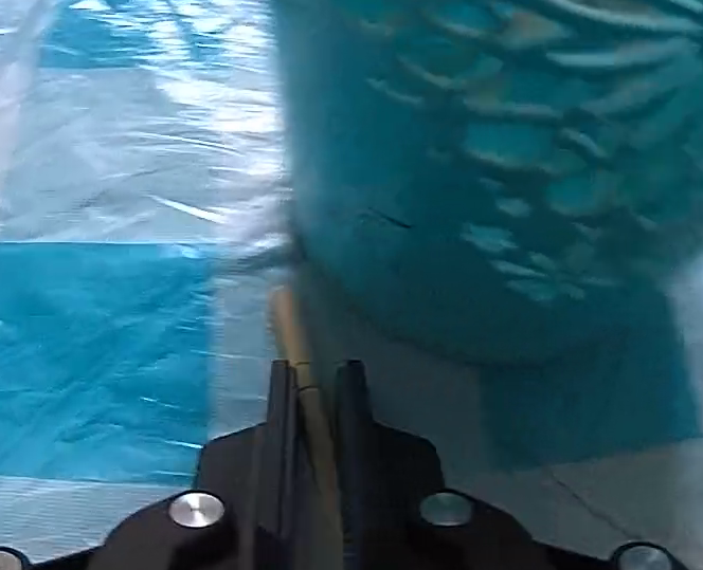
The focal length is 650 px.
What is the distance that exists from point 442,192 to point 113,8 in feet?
0.489

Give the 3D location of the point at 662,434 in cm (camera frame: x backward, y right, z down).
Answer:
(-14.3, 7.5, 3.7)

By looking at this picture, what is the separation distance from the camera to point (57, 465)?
0.125 m

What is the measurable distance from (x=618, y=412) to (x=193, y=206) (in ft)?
0.378

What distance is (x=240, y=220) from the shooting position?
0.157 m

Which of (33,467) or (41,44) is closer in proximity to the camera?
(33,467)

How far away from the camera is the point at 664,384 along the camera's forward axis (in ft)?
0.491

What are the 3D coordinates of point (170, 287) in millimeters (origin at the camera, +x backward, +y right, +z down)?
(-148, -42, 1)

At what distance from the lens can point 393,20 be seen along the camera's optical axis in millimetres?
71

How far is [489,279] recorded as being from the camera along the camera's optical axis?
0.110 metres

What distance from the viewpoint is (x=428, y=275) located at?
0.116m

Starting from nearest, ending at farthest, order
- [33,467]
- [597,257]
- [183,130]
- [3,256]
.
[597,257] → [33,467] → [3,256] → [183,130]

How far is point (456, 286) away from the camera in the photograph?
0.379 ft

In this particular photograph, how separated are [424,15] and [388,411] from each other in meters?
0.092

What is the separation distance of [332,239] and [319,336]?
2.6cm

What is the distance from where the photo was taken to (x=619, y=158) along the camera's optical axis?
0.075 metres

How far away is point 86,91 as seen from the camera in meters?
0.170

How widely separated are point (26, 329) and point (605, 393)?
0.136 meters

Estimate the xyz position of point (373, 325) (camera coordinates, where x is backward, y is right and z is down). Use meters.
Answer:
(-0.148, 0.005, 0.009)

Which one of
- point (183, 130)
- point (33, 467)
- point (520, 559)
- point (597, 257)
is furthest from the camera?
point (183, 130)

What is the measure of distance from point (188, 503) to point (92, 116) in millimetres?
123

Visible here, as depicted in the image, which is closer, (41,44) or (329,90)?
(329,90)

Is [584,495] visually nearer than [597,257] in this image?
No
